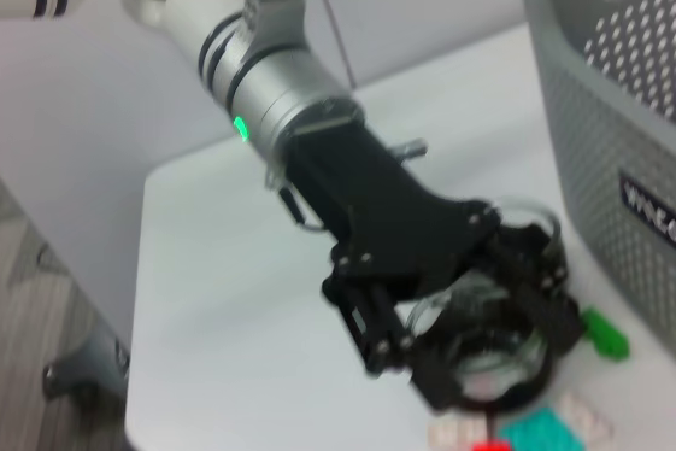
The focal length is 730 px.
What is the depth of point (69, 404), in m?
1.591
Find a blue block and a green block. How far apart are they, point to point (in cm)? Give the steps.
Blue block: pixel (544, 444), depth ~ 36.9 cm
Green block: pixel (610, 343), depth ~ 39.9 cm
Difference in the image plane ~ 6.5 cm
Depth difference = 39.9 - 36.9 = 3.0 cm
Distance = sqrt(difference in the image plane**2 + depth difference**2) = sqrt(6.5**2 + 3.0**2) = 7.2 cm
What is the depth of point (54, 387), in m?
1.545
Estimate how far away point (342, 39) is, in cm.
75.4
